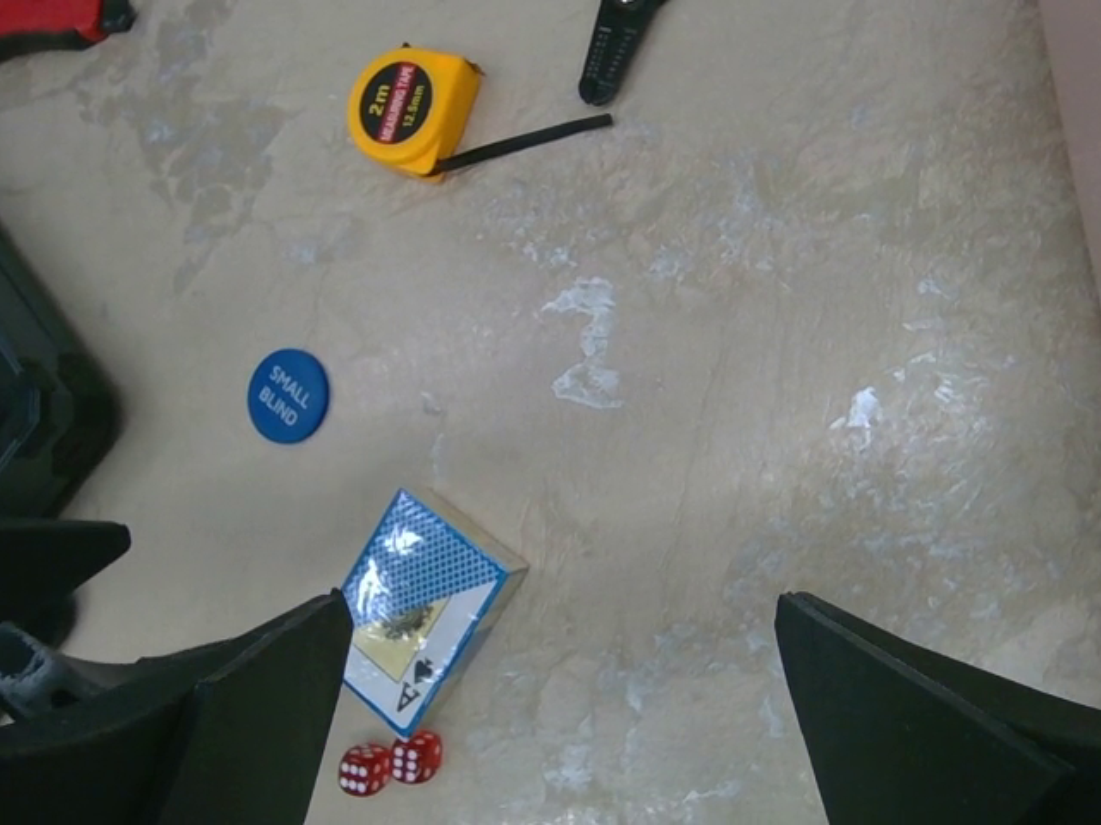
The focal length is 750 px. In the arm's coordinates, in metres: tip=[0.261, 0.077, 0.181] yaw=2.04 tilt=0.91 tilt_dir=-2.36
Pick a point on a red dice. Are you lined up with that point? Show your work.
Red dice: at (417, 755)
Going straight down, the gripper lands at: (717, 555)
Error right in the picture ≈ -0.131 m
Error up in the picture ≈ -0.088 m
Picture right, in the arm's axes = (cos(yaw), sin(yaw)) = (cos(2.04), sin(2.04)) = (-0.452, 0.892)
Picture up, in the arm's axes = (-sin(yaw), cos(yaw)) = (-0.892, -0.452)
Move = error right × picture right + error up × picture up = -0.131 × (-0.452, 0.892) + (-0.088) × (-0.892, -0.452) = (0.138, -0.077) m
New position = tip + move = (0.261, 0.077) + (0.138, -0.077) = (0.399, 0.000) m
Length of the move = √(0.138² + (-0.077)²) = 0.158 m
Lined up (within 0.02 m)? 0.158 ≥ 0.02, so no
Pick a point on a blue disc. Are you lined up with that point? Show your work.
Blue disc: at (284, 394)
Going straight down, the gripper lands at: (717, 555)
Error right in the picture ≈ -0.216 m
Error up in the picture ≈ 0.078 m
Picture right, in the arm's axes = (cos(yaw), sin(yaw)) = (cos(2.04), sin(2.04)) = (-0.452, 0.892)
Picture up, in the arm's axes = (-sin(yaw), cos(yaw)) = (-0.892, -0.452)
Move = error right × picture right + error up × picture up = -0.216 × (-0.452, 0.892) + 0.078 × (-0.892, -0.452) = (0.028, -0.228) m
New position = tip + move = (0.261, 0.077) + (0.028, -0.228) = (0.289, -0.151) m
Length of the move = √(0.028² + (-0.228)²) = 0.230 m
Lined up (within 0.02 m)? 0.230 ≥ 0.02, so no
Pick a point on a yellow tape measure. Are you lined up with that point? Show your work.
Yellow tape measure: at (412, 102)
Going straight down, the gripper lands at: (717, 555)
Error right in the picture ≈ -0.130 m
Error up in the picture ≈ 0.207 m
Picture right, in the arm's axes = (cos(yaw), sin(yaw)) = (cos(2.04), sin(2.04)) = (-0.452, 0.892)
Picture up, in the arm's axes = (-sin(yaw), cos(yaw)) = (-0.892, -0.452)
Move = error right × picture right + error up × picture up = -0.130 × (-0.452, 0.892) + 0.207 × (-0.892, -0.452) = (-0.126, -0.210) m
New position = tip + move = (0.261, 0.077) + (-0.126, -0.210) = (0.135, -0.133) m
Length of the move = √((-0.126)² + (-0.210)²) = 0.245 m
Lined up (within 0.02 m)? 0.245 ≥ 0.02, so no
